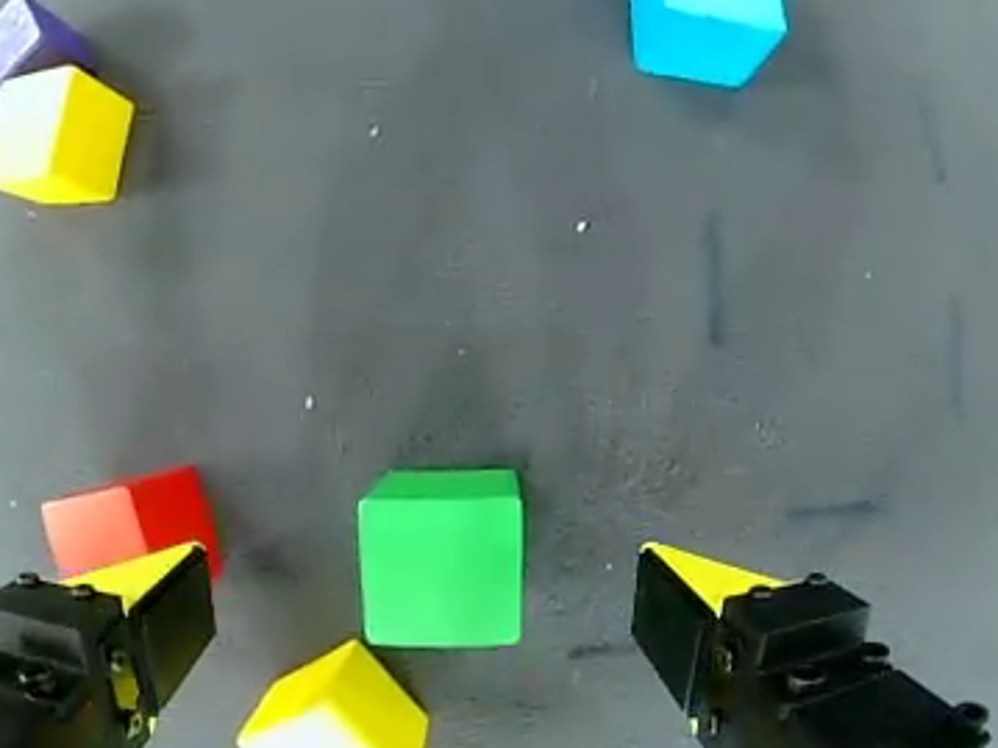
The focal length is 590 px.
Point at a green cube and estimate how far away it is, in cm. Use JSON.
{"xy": [443, 554], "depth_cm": 10.1}
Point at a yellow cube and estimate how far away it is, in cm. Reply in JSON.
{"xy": [332, 729], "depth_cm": 10.2}
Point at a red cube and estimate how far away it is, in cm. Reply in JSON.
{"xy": [137, 526], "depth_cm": 10.8}
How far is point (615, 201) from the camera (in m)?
0.13
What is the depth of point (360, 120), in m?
0.14
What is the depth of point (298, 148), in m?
0.14
